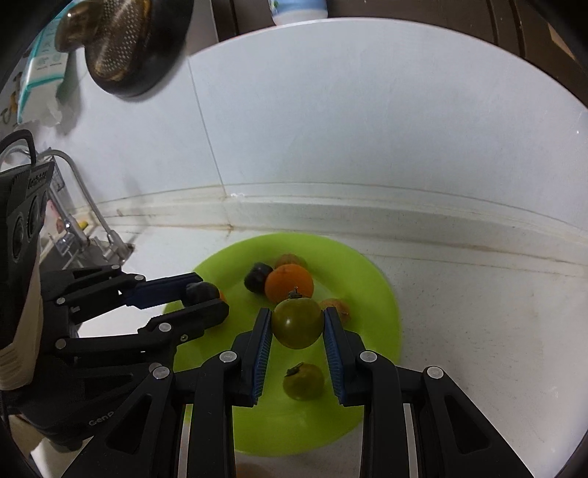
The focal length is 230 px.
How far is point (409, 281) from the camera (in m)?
0.210
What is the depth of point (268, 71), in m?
0.169
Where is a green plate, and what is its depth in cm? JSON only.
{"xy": [282, 425], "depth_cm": 12.2}
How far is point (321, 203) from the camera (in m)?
0.254
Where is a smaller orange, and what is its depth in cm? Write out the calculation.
Pixel: (280, 282)
Opposite edges: (264, 287), (312, 277)
Size in the image = √((312 − 264)² + (287 − 277)²) = 49 px
Physical size ≈ 4.1 cm
Depth = focal length × physical size ÷ size in the image = 230 × 4.1 ÷ 49 = 19.2 cm
